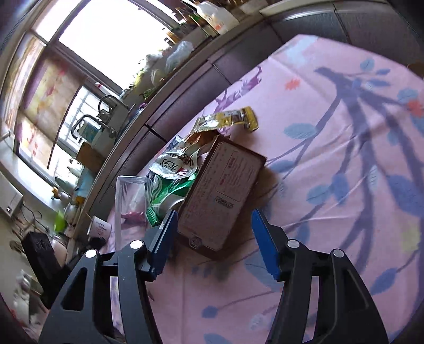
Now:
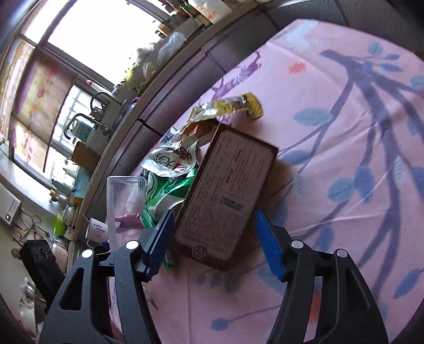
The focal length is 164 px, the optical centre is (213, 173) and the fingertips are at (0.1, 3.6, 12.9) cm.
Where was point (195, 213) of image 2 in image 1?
[193, 209]
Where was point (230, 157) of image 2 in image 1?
[225, 164]
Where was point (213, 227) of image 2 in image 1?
[207, 222]
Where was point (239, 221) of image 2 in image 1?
[229, 217]
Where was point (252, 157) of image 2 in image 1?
[243, 165]
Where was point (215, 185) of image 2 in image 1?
[211, 186]
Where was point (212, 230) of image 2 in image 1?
[207, 223]
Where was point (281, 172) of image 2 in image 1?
[268, 178]
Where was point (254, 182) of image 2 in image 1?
[243, 185]
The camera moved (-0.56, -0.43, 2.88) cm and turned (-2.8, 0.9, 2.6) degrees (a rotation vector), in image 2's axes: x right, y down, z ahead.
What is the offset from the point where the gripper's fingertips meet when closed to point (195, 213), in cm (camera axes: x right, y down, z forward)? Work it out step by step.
Match in image 1: (193, 209)
Lens distortion: too large to triangulate
Estimated depth ~ 12.8 cm
Right of the camera = (x - centre x) * depth / focal length = (195 - 213) * 12.8 / 164 = -1.4 cm
Down from the camera = (y - centre y) * depth / focal length = (213 - 173) * 12.8 / 164 = 3.1 cm
From the fingertips = (right, down, depth) - fingertips = (-1.4, 3.1, 12.8) - (0.1, 3.6, 12.9) = (-1.5, -0.5, -0.1) cm
Is that point where the fingertips would close? yes
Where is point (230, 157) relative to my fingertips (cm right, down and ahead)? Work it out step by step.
Match in image 1: (225, 164)
Lens distortion: small
Corrected for the turn = (225, 164) rotated by (2.8, -0.9, -2.6) degrees = (222, 155)
Shift in x = 222 - 230 = -8 px, too small to triangulate
Estimated depth ~ 13.5 cm
Right of the camera = (x - centre x) * depth / focal length = (230 - 213) * 13.5 / 164 = 1.4 cm
Down from the camera = (y - centre y) * depth / focal length = (157 - 173) * 13.5 / 164 = -1.3 cm
From the fingertips = (right, down, depth) - fingertips = (1.4, -1.3, 13.5) - (0.1, 3.6, 12.9) = (1.3, -4.9, 0.6) cm
Is that point where the fingertips would close? no
